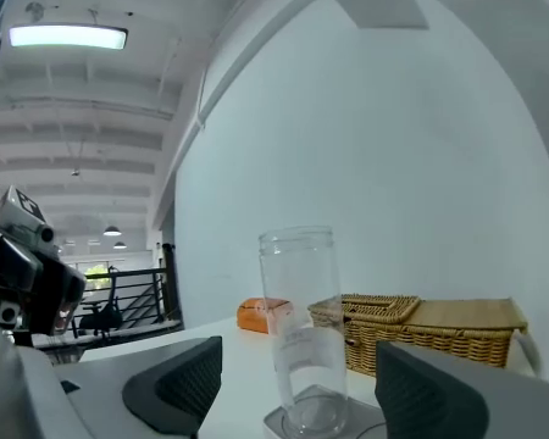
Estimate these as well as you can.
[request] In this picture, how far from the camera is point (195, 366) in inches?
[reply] 2.3in
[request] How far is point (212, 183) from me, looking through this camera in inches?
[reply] 43.7in
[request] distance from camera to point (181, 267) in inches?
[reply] 67.8in
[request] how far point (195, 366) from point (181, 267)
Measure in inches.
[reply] 76.1in
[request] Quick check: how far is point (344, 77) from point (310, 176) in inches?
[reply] 12.3in
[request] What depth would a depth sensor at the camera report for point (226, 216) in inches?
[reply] 36.4in
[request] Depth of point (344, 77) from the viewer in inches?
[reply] 17.7in
